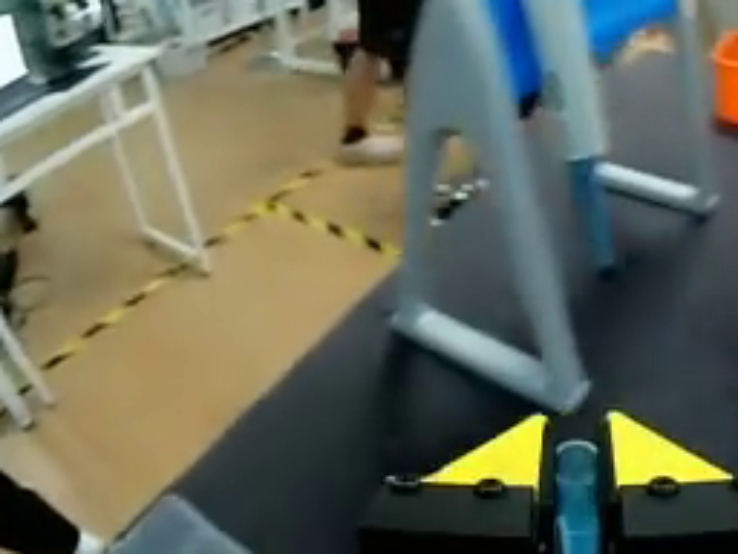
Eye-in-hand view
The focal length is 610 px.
<question>Estimate depth: the spot at pixel (312, 125). [m] Round it. Leave out the unit.</question>
<answer>2.9</answer>
<question>Estimate depth: the spot at pixel (240, 160). [m] Round it. Leave out the unit.</question>
<answer>2.7</answer>
<question>Estimate depth: the spot at pixel (206, 310). [m] Round it. Leave out the unit.</question>
<answer>1.9</answer>
<question>Estimate depth: the spot at pixel (341, 483). [m] Round it. Leave out the unit.</question>
<answer>0.4</answer>
<question>Estimate depth: the spot at pixel (289, 318). [m] Round it. Leave out the unit.</question>
<answer>1.8</answer>
<question>Estimate depth: the spot at pixel (148, 457). [m] Round it. Leave out the unit.</question>
<answer>1.5</answer>
<question>the depth at the spot at pixel (209, 168) (m)? Round it. Leave out the unit.</question>
<answer>2.7</answer>
